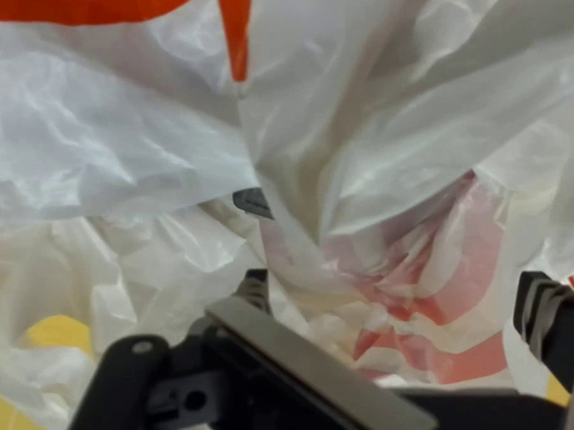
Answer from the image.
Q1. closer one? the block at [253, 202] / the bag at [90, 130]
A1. The bag.

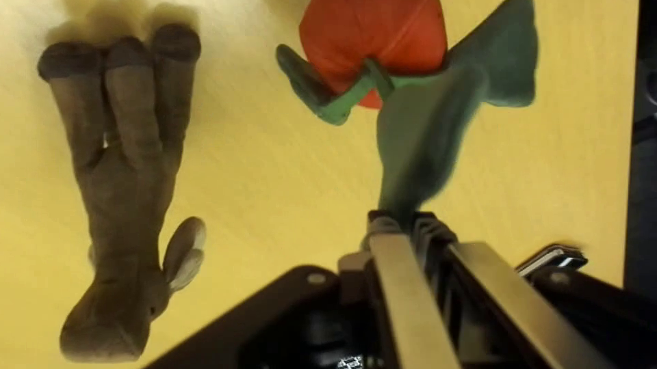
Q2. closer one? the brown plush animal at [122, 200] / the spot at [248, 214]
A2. The brown plush animal at [122, 200].

